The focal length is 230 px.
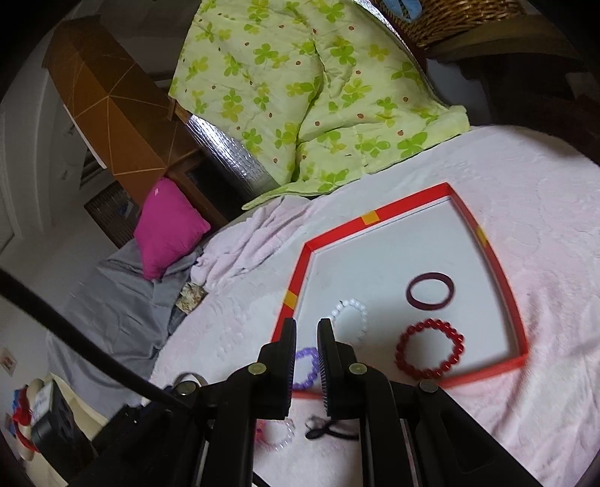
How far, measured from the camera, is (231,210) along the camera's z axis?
1.071 meters

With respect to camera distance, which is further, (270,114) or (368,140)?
(270,114)

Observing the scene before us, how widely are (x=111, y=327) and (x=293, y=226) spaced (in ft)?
2.540

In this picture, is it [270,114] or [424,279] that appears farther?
[270,114]

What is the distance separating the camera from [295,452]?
0.177m

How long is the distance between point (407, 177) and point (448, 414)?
472 millimetres

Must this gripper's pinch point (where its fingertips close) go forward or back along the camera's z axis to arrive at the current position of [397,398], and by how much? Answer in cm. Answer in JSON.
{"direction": "back", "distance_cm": 6.2}

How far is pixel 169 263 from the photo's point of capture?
837 millimetres

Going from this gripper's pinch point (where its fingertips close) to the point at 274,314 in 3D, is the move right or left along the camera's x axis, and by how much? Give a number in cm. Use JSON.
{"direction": "left", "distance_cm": 5.0}

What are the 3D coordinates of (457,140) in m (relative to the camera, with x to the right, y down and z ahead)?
(0.368, -0.298, 0.403)

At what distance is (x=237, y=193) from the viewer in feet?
3.641

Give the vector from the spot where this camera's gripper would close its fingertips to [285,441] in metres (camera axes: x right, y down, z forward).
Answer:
(-0.021, 0.154, 0.064)

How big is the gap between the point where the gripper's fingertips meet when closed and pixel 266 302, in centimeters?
29.7

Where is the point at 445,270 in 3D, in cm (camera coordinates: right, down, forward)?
(15.6, 0.7, 22.0)

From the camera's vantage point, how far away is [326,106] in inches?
26.83

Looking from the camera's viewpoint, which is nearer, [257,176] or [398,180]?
[398,180]

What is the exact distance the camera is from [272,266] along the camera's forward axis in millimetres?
521

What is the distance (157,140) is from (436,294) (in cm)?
119.5

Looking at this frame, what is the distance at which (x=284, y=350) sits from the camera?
0.093 meters

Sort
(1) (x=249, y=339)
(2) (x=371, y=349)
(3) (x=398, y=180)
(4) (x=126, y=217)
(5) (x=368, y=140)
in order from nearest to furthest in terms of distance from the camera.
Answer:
(2) (x=371, y=349) → (1) (x=249, y=339) → (3) (x=398, y=180) → (5) (x=368, y=140) → (4) (x=126, y=217)

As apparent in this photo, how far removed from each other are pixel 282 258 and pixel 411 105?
64.6cm

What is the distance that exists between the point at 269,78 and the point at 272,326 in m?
0.822

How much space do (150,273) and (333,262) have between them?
0.818m

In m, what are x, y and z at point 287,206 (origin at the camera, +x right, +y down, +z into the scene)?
(-0.048, -0.166, 0.647)

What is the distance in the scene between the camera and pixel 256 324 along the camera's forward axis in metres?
0.390

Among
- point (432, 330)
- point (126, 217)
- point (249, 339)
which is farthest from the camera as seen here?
point (126, 217)

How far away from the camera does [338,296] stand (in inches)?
11.87
